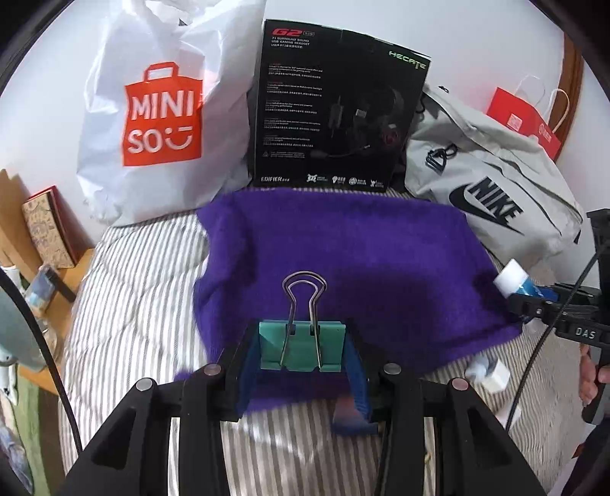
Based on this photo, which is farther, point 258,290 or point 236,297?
point 258,290

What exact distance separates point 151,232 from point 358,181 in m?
0.30

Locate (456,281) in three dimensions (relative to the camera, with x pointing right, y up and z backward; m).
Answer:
(0.196, -0.021, -0.250)

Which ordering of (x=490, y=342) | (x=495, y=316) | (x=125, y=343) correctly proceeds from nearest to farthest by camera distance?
(x=125, y=343)
(x=490, y=342)
(x=495, y=316)

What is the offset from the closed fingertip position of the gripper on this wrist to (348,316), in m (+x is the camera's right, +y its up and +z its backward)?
(0.043, -0.012, -0.077)

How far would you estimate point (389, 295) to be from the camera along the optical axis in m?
0.23

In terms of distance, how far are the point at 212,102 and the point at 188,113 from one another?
0.94 inches

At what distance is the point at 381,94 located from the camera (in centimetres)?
22.2

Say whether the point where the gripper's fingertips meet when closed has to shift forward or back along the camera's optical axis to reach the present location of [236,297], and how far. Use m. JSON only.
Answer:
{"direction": "forward", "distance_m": 0.054}

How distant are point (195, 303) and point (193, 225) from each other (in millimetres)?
136

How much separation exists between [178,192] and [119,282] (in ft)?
0.40

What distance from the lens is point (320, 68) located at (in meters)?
0.19

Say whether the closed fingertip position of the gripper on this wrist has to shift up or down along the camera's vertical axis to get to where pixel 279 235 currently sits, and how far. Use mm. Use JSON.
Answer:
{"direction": "up", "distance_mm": 67}

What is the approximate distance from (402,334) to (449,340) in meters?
0.06

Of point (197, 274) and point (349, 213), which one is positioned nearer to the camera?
point (197, 274)

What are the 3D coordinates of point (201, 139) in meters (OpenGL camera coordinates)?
(-0.095, 0.120, -0.187)

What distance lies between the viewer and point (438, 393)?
0.06 meters

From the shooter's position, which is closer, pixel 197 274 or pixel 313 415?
pixel 313 415

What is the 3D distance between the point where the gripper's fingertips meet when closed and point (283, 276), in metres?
0.10

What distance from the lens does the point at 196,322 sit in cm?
16.3

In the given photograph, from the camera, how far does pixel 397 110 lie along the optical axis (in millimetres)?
241

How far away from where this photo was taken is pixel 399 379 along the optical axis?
0.07 m

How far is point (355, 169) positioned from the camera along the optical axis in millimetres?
313

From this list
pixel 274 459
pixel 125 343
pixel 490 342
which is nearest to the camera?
pixel 274 459

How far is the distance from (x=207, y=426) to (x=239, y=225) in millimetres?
206

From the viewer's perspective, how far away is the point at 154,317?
0.612ft

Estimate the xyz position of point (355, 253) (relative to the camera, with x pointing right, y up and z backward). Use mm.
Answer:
(61, 13, -257)
